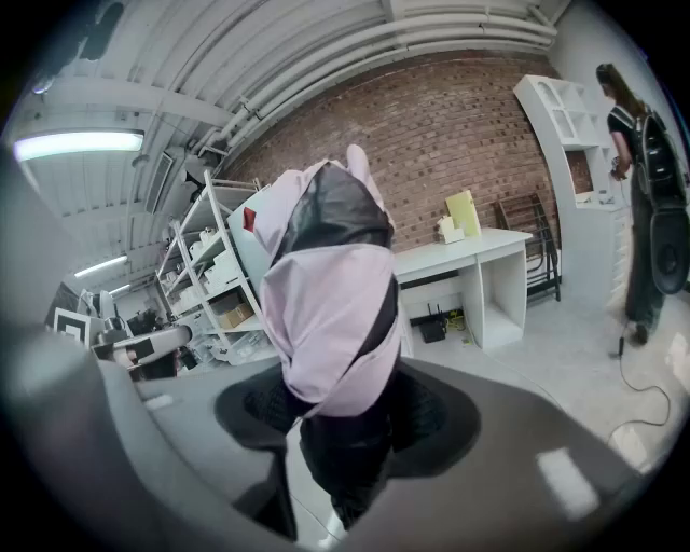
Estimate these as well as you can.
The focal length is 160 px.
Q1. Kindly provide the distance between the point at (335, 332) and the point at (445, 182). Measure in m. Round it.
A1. Roughly 1.55 metres

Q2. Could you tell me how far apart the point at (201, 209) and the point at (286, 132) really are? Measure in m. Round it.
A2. Roughly 1.18 metres

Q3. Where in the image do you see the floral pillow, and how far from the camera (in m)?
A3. Not visible

